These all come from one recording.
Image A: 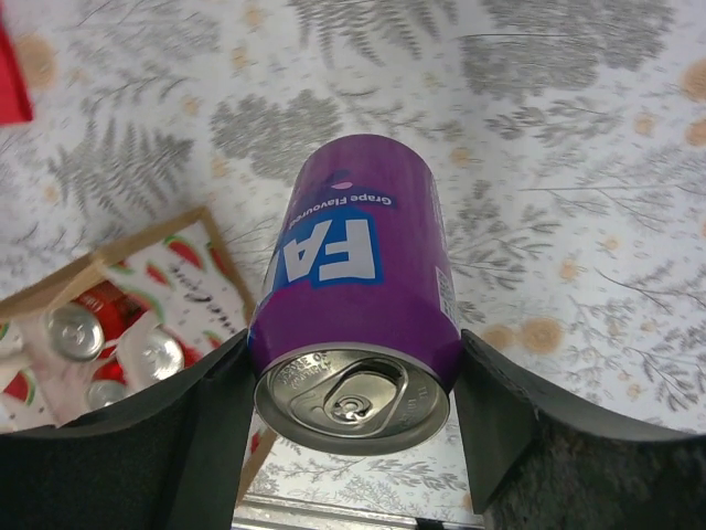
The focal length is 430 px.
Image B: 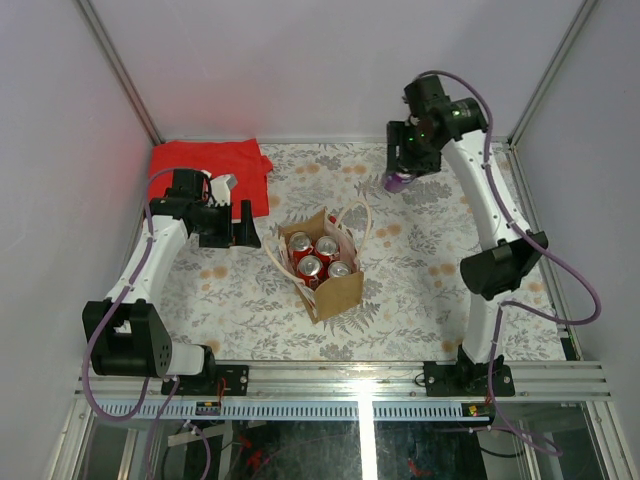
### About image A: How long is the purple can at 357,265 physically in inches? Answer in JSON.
{"result_in": 4.6}

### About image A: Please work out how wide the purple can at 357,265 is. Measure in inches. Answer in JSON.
{"result_in": 2.3}

